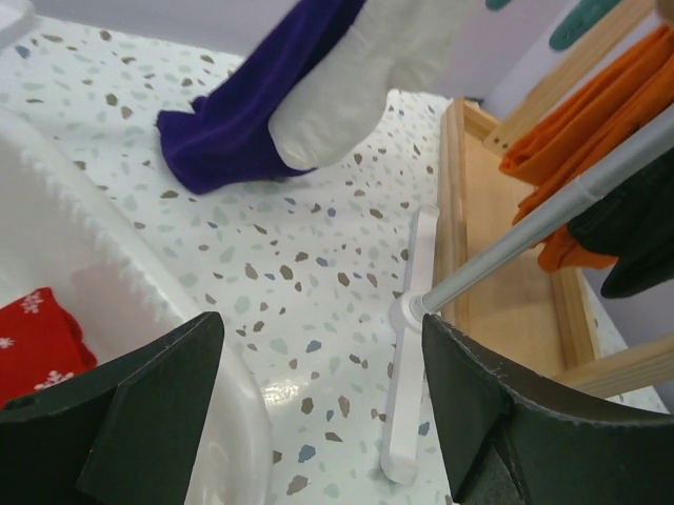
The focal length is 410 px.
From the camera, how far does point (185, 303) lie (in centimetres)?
24.0

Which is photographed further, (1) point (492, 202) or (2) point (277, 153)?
(1) point (492, 202)

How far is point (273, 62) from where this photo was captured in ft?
1.268

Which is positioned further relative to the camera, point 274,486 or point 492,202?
point 492,202

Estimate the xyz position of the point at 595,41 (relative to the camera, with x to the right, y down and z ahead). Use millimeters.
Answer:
(389, -331, 627)

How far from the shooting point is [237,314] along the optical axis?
1.343ft

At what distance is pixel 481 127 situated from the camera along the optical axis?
0.789 m

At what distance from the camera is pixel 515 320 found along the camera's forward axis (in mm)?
578

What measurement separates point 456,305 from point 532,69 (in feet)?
2.094

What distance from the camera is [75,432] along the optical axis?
66 mm

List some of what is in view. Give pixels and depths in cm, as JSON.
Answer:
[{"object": "red snowflake sock", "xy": [37, 342], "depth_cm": 28.4}]

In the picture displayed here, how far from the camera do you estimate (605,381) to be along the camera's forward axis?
1.276ft

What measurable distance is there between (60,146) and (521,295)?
0.618 meters

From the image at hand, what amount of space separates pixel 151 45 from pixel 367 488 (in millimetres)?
604

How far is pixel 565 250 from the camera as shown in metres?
0.484

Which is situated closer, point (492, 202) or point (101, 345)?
point (101, 345)

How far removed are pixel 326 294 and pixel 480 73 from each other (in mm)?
670

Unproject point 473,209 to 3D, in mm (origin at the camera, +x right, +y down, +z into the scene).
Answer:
(213, -76, 675)
